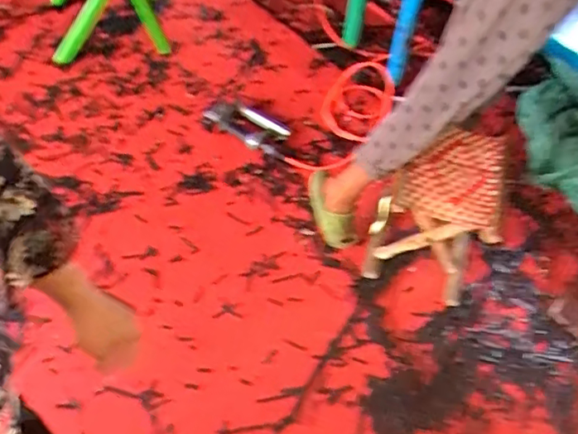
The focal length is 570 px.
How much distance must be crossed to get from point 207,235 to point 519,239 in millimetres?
889

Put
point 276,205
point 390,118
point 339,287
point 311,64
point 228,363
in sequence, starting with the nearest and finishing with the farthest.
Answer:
point 390,118
point 228,363
point 339,287
point 276,205
point 311,64

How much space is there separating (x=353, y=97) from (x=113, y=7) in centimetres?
115.3

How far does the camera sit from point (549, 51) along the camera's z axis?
1.38m

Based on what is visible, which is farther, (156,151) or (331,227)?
(156,151)

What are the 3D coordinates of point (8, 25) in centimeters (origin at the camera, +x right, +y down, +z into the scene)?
(-111.7, -76.4, 226.9)

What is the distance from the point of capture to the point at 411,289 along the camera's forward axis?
58.16 inches

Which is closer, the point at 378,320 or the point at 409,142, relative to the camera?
the point at 409,142

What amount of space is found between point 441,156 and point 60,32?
159.9cm

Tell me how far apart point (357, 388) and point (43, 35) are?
179.4 cm

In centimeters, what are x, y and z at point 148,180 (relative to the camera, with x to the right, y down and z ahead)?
(-40.7, -10.4, 164.9)

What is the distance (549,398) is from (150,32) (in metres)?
1.76

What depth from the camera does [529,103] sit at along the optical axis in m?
1.76

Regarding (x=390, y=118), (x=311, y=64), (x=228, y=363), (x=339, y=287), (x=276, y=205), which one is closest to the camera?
(x=390, y=118)

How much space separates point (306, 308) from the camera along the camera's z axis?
1.41m

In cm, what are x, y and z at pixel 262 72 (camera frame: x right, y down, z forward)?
(-9.2, -51.2, 201.9)

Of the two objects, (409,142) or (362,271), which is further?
(362,271)

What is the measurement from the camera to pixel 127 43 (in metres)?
2.22

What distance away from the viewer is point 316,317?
4.560 feet

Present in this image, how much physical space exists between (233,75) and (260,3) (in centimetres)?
79.7

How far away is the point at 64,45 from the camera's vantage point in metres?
2.14

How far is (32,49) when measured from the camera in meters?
2.18

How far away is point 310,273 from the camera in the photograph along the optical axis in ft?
4.84
